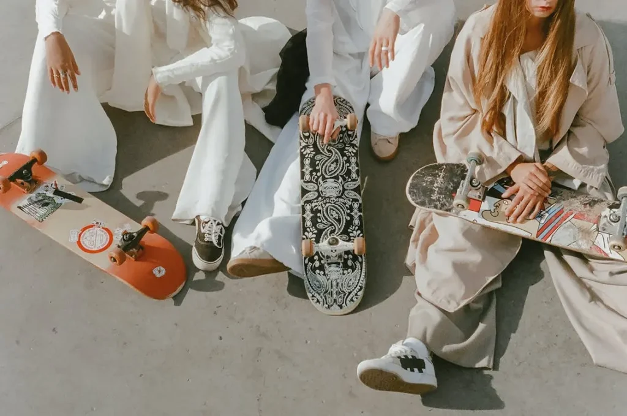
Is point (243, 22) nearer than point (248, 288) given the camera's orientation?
No

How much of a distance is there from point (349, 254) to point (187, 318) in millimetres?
698

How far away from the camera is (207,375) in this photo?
6.59 feet

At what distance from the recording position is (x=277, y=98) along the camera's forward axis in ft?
7.94

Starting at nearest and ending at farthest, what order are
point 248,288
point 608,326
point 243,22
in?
point 608,326, point 248,288, point 243,22

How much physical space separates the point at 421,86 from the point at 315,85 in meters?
0.51

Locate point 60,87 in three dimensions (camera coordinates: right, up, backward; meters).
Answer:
(-1.04, 0.49, -2.19)

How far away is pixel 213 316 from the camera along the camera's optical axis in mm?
2123

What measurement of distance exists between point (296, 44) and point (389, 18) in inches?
22.5

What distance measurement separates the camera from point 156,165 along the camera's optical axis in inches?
98.1

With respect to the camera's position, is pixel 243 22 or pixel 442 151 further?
pixel 243 22

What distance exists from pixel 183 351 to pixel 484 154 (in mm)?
1364

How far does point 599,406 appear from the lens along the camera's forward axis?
1858 millimetres

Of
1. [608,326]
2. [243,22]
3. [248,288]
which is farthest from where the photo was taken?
[243,22]

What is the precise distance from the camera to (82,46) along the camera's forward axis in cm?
229

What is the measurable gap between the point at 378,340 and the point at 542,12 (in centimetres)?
125

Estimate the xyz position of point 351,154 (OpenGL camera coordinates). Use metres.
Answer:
(0.16, 0.23, -2.26)

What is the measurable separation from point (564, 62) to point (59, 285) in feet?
6.90

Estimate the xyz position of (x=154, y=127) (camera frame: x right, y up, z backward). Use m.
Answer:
(-0.77, 0.39, -2.58)

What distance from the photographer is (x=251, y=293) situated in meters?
2.16

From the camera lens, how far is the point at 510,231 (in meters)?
1.91

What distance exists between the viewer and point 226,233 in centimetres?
228

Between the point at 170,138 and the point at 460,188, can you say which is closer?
the point at 460,188
